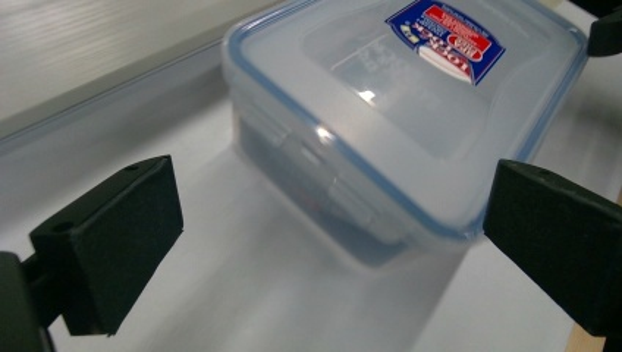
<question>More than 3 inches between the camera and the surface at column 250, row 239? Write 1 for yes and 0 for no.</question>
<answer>1</answer>
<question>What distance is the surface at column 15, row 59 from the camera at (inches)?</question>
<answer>6 inches.</answer>
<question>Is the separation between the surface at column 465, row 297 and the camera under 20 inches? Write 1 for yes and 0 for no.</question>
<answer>1</answer>
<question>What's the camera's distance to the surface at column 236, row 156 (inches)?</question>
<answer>7 inches.</answer>
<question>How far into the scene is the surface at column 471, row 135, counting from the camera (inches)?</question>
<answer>5 inches.</answer>
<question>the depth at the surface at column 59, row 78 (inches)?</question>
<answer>6 inches.</answer>
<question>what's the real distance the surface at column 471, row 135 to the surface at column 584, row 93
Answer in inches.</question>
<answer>10 inches.</answer>
